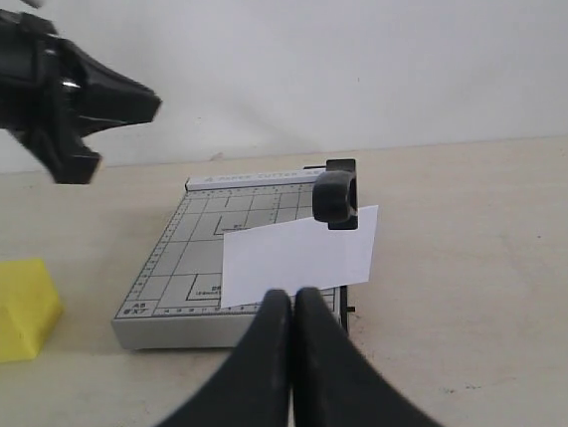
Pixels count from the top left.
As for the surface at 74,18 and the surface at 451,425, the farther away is the surface at 74,18.
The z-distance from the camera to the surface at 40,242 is 59.2 centimetres.
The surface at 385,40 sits 59.8 centimetres from the camera.
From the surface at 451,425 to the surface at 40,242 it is 49.0 centimetres.
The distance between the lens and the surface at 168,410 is 35.9 centimetres.
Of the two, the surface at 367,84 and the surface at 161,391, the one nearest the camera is the surface at 161,391.
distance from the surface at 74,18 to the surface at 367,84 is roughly 39.0 centimetres
